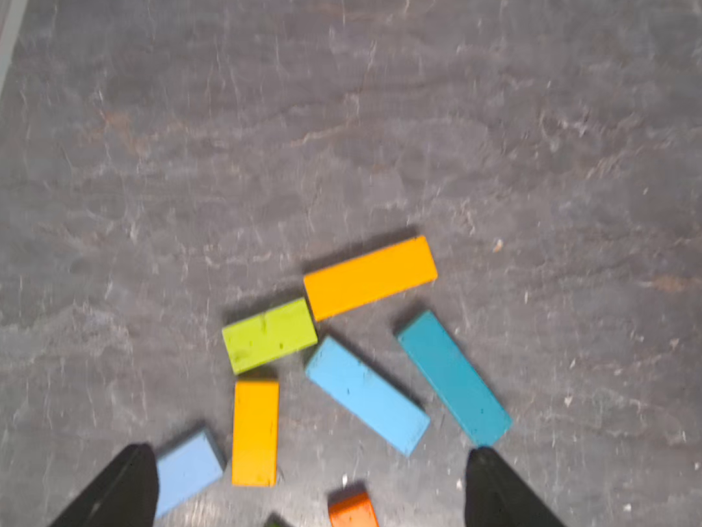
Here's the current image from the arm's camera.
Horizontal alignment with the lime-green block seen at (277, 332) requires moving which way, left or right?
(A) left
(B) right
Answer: (A) left
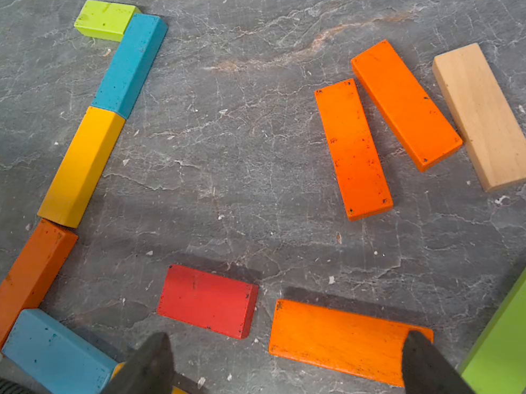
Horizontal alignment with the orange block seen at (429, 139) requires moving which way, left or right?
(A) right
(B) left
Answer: (A) right
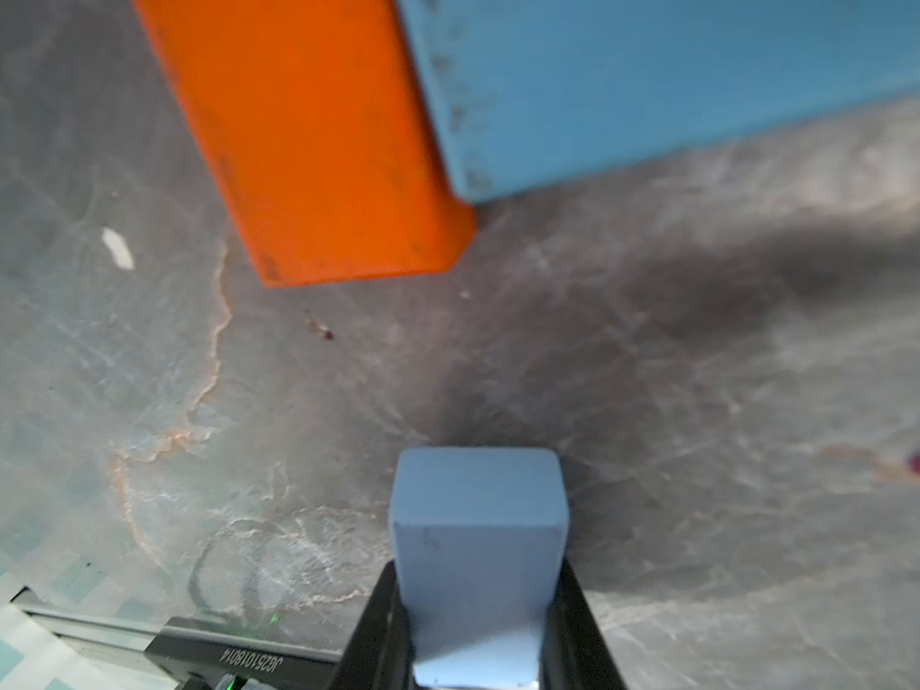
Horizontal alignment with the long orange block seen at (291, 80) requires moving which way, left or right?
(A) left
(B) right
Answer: (A) left
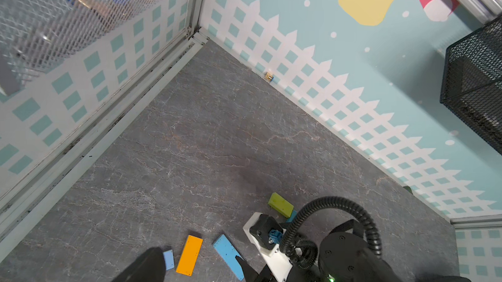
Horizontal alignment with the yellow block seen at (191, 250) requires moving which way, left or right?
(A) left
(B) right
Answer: (A) left
